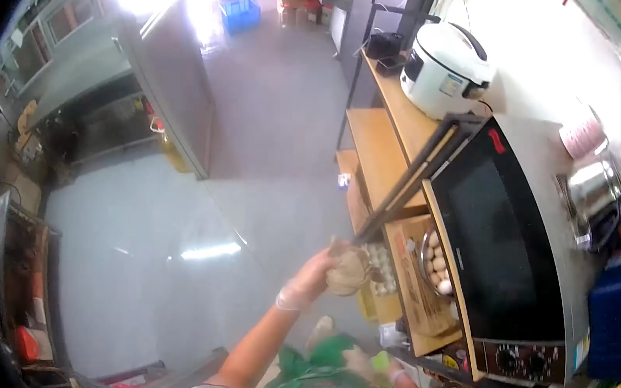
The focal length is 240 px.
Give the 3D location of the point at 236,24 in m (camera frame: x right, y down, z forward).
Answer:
(-0.918, -1.954, 2.204)

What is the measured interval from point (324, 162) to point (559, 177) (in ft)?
4.244

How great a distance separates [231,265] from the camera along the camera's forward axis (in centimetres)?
122.9

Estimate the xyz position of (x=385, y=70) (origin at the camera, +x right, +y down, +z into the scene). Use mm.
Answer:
(242, -413, 697)

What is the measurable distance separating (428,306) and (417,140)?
0.532m

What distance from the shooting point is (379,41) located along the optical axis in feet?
2.315

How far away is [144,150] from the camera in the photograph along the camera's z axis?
173.0 cm

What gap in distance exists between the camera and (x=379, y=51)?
2.334 ft

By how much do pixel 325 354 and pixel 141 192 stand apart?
169.3 cm

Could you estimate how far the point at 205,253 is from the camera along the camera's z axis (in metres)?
1.269

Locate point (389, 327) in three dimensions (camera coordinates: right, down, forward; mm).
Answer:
(360, 635, 966)

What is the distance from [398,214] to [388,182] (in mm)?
187

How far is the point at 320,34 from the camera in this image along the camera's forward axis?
6.808 feet

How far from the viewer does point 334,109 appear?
176.3 centimetres

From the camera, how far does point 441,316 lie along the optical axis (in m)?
0.627

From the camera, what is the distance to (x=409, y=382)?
428 millimetres
